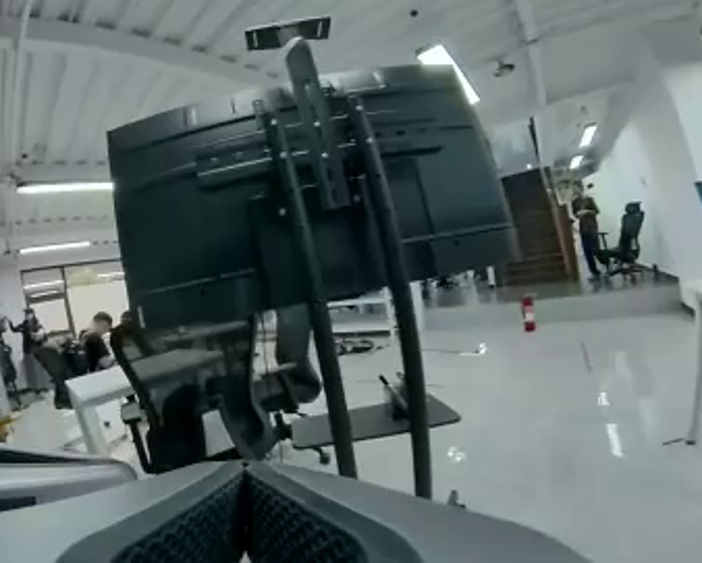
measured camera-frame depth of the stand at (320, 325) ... 71.6 centimeters
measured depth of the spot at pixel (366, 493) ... 8.1 centimeters
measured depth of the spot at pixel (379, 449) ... 176.1 centimeters
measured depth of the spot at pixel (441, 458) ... 164.6 centimeters
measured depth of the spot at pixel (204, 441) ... 88.4 centimeters
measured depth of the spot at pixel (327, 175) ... 77.8 centimeters
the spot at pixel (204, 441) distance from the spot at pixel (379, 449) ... 118.5 centimeters
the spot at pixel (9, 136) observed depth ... 150.0 centimeters
